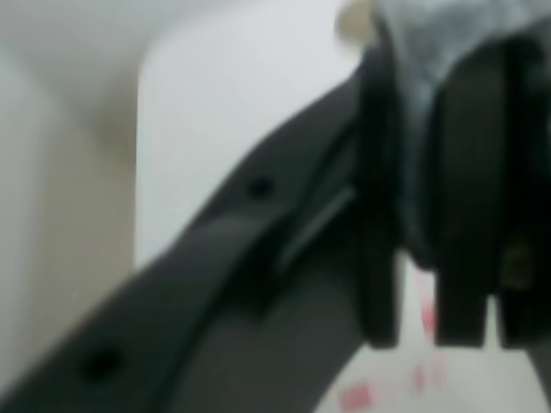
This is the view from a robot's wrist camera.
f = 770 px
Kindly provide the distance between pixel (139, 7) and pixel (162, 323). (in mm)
Approx. 790mm

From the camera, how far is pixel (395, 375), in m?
Approx. 0.492m

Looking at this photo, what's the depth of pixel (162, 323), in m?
Approx. 0.072m

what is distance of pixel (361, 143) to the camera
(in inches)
Approx. 3.8in

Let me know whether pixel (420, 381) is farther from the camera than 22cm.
Yes

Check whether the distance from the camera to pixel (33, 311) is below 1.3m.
Yes

